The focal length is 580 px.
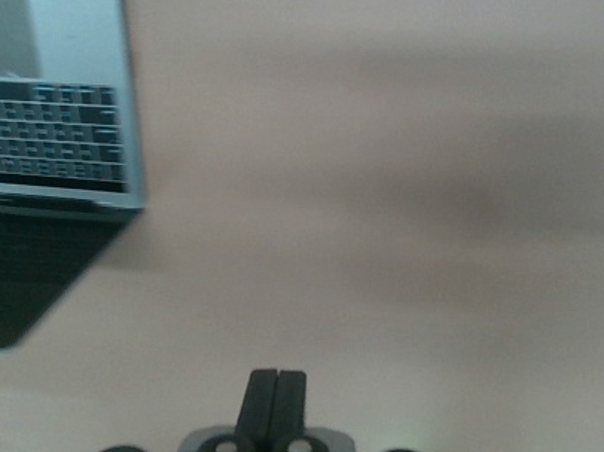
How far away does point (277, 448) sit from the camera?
12.0cm

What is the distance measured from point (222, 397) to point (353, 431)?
15.1cm

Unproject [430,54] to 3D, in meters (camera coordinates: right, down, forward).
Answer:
(0.104, -0.138, 0.454)

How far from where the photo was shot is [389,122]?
485mm

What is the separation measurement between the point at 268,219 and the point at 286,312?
0.348 feet

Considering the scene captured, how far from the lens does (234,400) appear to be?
65.9 cm

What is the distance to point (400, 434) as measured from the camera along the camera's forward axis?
0.638 meters

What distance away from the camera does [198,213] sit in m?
0.560

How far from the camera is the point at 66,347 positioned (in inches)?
26.35

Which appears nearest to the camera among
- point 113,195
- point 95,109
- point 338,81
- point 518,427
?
point 338,81

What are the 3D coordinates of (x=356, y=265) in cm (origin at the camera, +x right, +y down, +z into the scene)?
(5.2, 3.7, 55.3)

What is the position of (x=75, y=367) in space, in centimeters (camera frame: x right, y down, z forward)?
(-26.2, 16.4, 68.1)

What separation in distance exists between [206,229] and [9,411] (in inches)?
15.38

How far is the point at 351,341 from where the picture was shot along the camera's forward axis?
59.4cm

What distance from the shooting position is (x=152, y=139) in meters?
0.533

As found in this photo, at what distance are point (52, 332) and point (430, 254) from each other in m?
0.431

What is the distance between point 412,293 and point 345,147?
0.522 feet

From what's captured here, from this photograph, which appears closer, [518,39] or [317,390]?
[518,39]

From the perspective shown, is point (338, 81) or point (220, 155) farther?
point (220, 155)

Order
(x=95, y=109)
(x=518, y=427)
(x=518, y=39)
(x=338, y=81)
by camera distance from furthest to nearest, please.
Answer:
(x=518, y=427) → (x=95, y=109) → (x=338, y=81) → (x=518, y=39)

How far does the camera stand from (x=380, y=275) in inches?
21.79

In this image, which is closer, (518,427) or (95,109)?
(95,109)

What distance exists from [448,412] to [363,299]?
16.2cm
